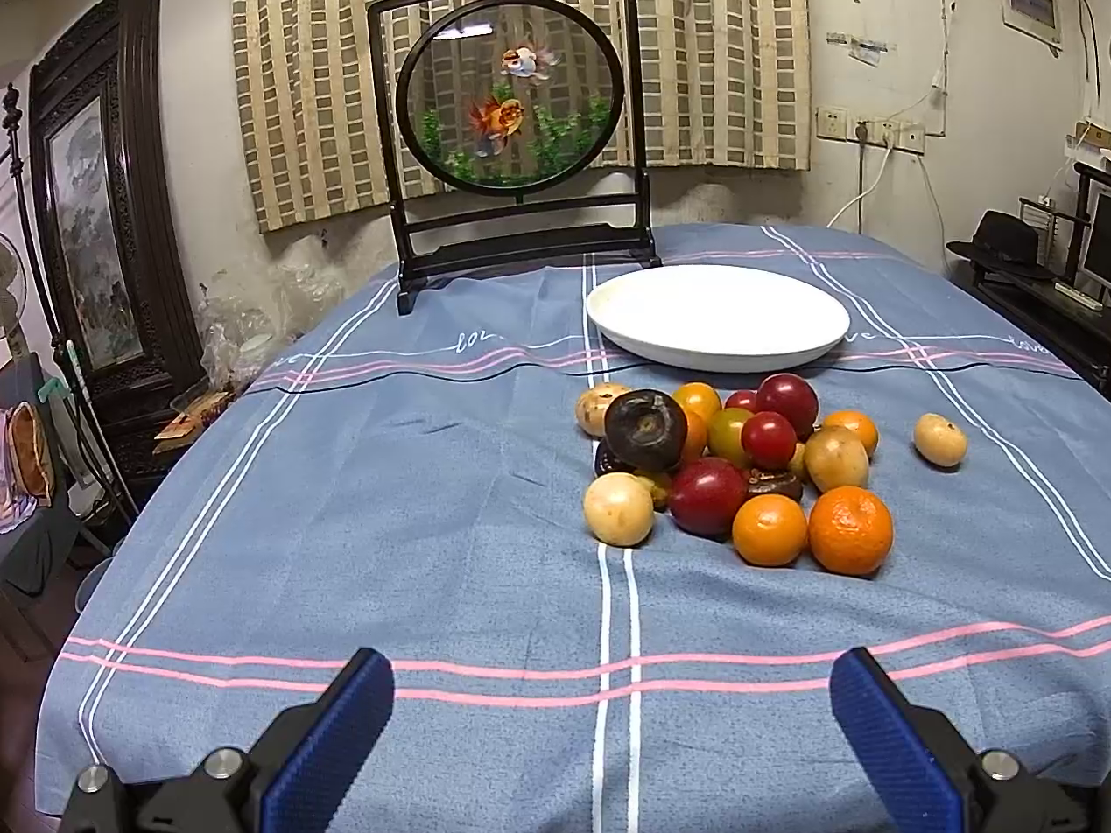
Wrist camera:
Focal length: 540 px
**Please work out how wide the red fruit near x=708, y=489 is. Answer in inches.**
1.5 in.

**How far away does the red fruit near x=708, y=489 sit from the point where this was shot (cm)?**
27.3 cm.

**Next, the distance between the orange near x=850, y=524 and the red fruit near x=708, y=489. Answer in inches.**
2.9 in.

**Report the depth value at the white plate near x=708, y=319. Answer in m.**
0.522 m.

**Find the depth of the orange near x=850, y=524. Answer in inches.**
9.7 in.

